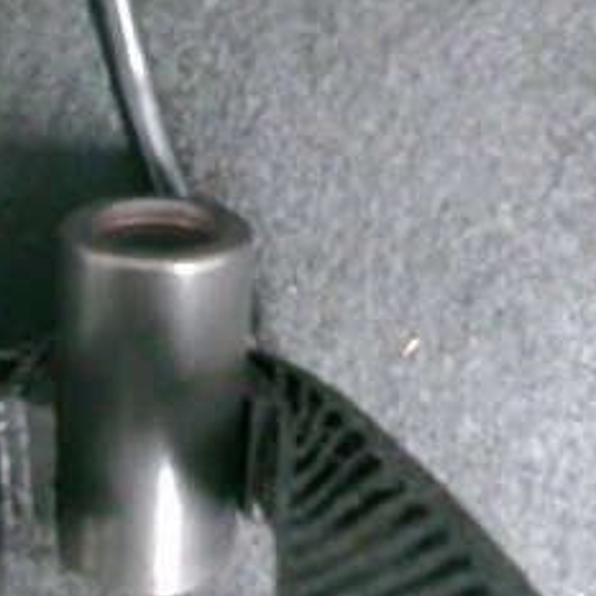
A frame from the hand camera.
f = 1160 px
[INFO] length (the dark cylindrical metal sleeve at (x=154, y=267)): 3.8 centimetres
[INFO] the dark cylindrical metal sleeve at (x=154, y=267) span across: 1.7 centimetres
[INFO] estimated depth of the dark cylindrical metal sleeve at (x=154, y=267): 10.3 centimetres
